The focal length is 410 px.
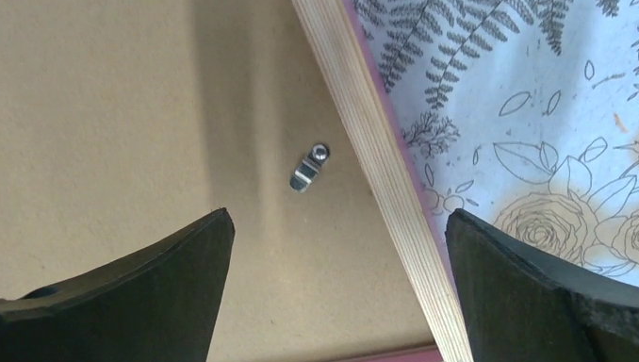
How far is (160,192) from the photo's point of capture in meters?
0.187

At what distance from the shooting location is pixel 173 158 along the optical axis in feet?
0.587

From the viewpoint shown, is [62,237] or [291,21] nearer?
[291,21]

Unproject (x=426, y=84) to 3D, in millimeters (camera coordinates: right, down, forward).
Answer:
(40, -36, 149)

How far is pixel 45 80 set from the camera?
6.94 inches

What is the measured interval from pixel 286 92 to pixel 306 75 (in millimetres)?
11

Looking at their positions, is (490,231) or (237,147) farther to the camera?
(237,147)

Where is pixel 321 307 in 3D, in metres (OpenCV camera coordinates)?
(0.001, 0.060, 0.195)

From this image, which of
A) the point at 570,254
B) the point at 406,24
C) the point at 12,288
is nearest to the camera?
the point at 406,24

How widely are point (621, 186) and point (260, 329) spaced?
172mm

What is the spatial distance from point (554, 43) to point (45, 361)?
0.158 m

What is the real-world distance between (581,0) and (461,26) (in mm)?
39

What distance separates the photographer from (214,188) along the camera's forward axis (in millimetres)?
180

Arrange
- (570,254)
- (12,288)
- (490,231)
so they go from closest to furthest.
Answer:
1. (490,231)
2. (570,254)
3. (12,288)

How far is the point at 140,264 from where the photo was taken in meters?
0.095

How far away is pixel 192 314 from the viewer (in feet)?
0.382

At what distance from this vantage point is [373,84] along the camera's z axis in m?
0.145

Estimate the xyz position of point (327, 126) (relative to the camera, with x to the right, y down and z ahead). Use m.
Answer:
(0.003, -0.021, 0.158)

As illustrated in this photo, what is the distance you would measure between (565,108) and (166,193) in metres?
0.167

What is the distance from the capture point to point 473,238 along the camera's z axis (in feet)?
0.396

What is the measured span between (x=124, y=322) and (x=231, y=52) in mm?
106

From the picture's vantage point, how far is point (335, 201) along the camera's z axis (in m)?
0.170

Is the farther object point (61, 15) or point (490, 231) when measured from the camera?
point (61, 15)
